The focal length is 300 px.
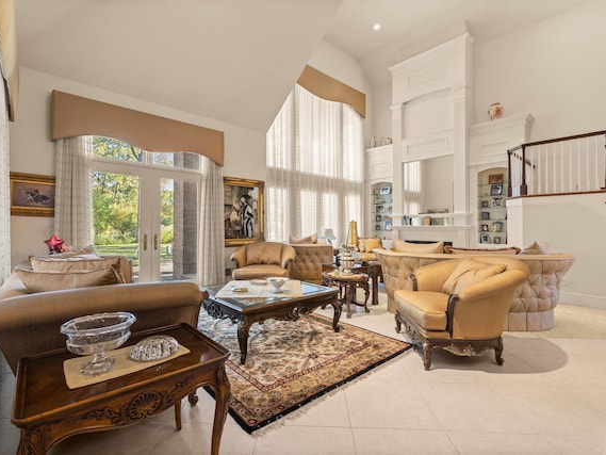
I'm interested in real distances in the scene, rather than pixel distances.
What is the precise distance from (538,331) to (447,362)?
1610mm

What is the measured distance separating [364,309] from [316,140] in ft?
16.9

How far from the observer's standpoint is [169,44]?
434 cm

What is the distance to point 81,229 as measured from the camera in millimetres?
4029

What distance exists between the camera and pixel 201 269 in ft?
17.8

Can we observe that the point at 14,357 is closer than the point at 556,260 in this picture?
Yes

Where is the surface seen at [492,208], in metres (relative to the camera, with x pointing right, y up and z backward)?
(4.33, 0.44, -6.82)

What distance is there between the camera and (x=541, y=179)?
6.24 meters

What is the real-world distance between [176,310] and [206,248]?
12.2 ft

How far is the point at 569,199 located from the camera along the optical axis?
4744mm

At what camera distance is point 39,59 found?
373cm

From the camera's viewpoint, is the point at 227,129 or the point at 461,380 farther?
the point at 227,129

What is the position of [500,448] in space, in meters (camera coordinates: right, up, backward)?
(1.06, -1.18, -1.60)

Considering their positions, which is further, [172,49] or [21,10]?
[172,49]

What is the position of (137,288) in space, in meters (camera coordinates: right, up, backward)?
(-0.96, -0.35, -1.70)

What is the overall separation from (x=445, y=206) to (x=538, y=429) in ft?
24.3

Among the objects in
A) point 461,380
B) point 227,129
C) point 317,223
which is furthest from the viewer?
point 317,223

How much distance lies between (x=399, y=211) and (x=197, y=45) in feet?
19.4

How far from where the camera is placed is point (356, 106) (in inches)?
345

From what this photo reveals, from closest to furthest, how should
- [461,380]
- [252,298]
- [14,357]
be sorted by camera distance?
[14,357] < [461,380] < [252,298]

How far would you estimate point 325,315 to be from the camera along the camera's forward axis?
3823 millimetres

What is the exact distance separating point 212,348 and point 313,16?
5.57 meters

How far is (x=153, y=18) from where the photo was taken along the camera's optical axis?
4004mm
